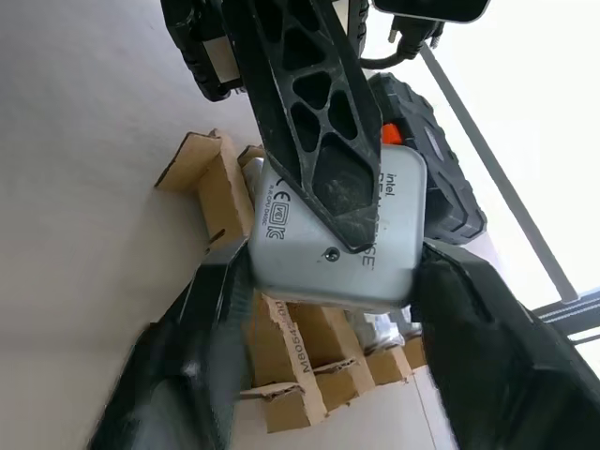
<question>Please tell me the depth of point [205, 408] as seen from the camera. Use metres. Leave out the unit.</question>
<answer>0.062</answer>
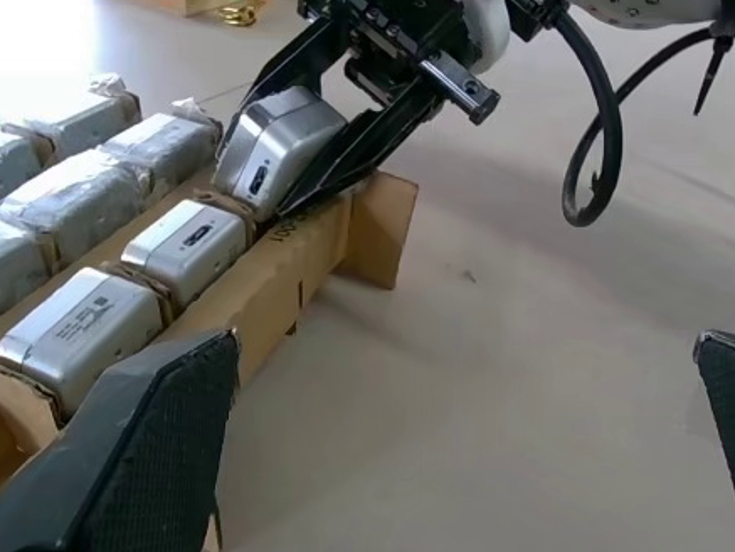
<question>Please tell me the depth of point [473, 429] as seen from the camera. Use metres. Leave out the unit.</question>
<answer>0.224</answer>
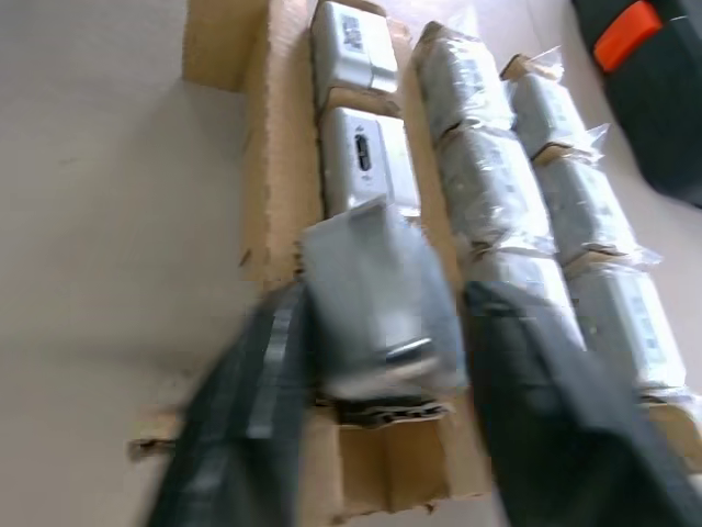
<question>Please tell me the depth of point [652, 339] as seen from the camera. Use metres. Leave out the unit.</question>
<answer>0.132</answer>
